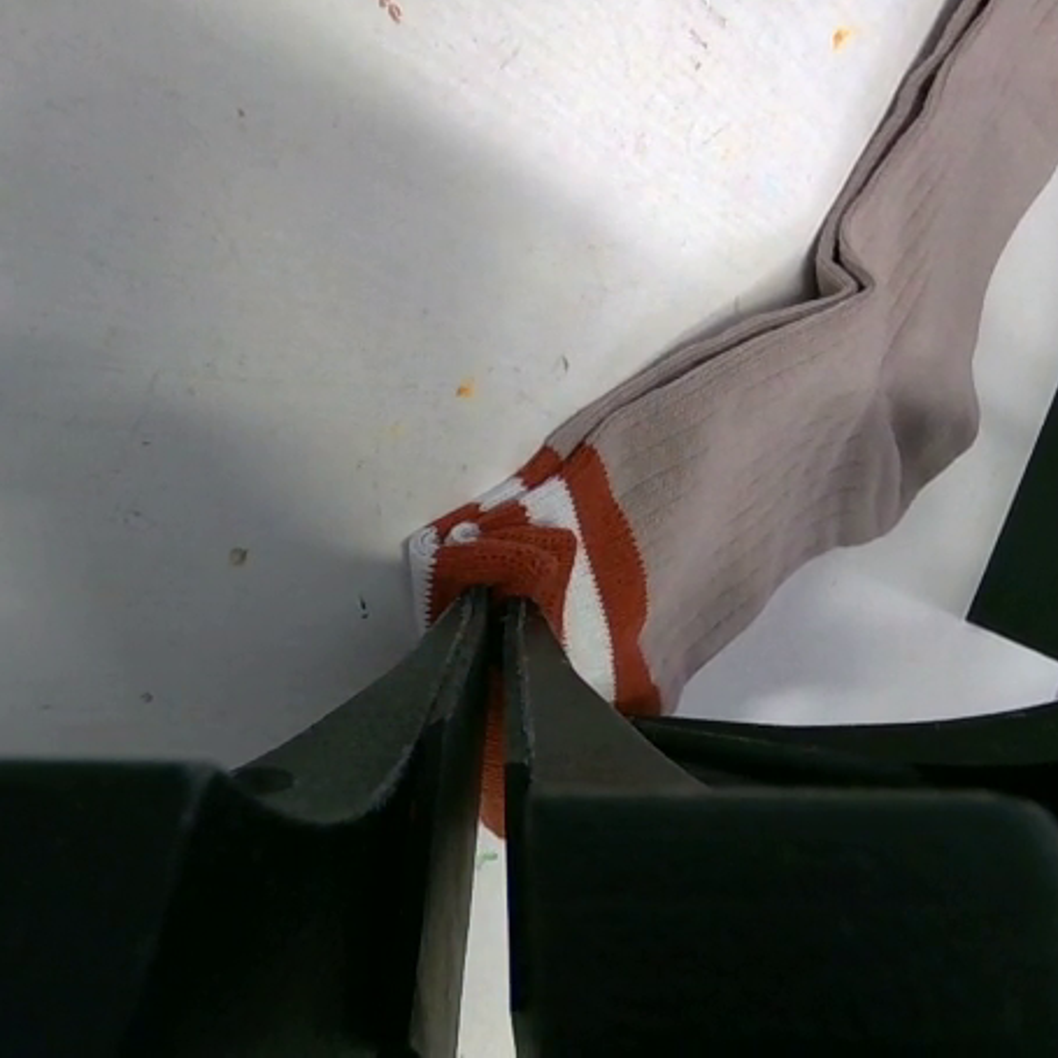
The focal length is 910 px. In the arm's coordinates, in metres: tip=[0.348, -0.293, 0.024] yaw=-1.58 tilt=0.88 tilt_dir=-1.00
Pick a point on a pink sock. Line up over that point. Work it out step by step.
Pink sock: at (815, 405)
Spot straight below the gripper: (444, 584)
Offset right in the image ~ 0.103 m
Offset up in the image ~ 0.011 m
Image right, in the arm's axes = (cos(yaw), sin(yaw)) = (cos(-1.58), sin(-1.58)) = (-0.009, -1.000)
Image up, in the arm's axes = (-sin(yaw), cos(yaw)) = (1.000, -0.009)
Move = offset right * image right + offset up * image up = 0.103 * (-0.009, -1.000) + 0.011 * (1.000, -0.009) = (0.010, -0.103) m
Target = tip + move = (0.348, -0.293) + (0.010, -0.103) = (0.358, -0.396) m
Distance to move = sqrt(0.010**2 + (-0.103)**2) = 0.103 m
Already lined up (within 0.02 m)? 0.103 >= 0.02, so no
